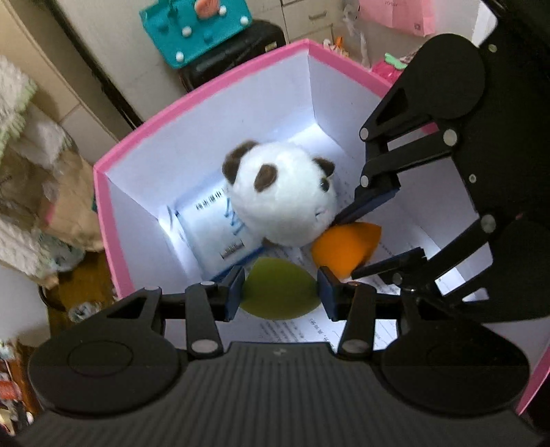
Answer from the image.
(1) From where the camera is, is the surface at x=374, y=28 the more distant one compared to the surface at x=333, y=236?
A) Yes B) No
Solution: A) Yes
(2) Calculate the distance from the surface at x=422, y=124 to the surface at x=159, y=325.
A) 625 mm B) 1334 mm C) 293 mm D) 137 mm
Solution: D) 137 mm
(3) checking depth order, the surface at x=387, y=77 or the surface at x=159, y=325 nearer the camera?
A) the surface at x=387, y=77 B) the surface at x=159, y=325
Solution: B) the surface at x=159, y=325
